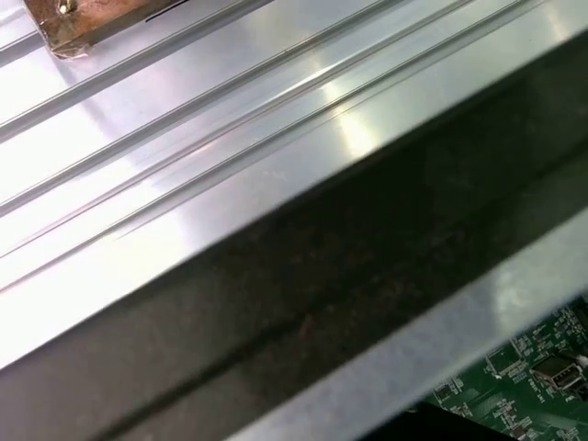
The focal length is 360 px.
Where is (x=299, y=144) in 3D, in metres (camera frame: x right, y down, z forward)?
(0.003, -0.045, 0.204)

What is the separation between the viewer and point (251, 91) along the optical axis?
0.20 metres

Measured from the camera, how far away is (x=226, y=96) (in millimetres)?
204

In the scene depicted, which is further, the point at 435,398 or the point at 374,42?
the point at 374,42

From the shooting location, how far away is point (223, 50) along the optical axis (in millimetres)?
206

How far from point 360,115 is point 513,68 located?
3.69 inches

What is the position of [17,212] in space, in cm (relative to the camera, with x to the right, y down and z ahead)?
(-15.1, -0.7, 19.6)

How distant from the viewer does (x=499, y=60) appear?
210 millimetres

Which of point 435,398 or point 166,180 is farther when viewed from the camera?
point 166,180

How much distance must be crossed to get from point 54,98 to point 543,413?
0.995ft

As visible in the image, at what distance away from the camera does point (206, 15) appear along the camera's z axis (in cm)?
20.6

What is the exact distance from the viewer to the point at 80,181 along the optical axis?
198 millimetres

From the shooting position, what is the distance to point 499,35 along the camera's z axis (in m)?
0.21

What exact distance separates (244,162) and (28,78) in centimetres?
13.1

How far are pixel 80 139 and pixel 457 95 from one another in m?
0.21

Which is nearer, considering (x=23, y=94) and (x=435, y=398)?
(x=435, y=398)

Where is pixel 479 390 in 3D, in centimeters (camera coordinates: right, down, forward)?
(8.9, 8.0, 17.3)

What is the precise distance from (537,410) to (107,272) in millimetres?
227

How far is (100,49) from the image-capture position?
0.666 ft

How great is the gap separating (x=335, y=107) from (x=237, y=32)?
71mm

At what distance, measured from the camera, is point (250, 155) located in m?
0.20
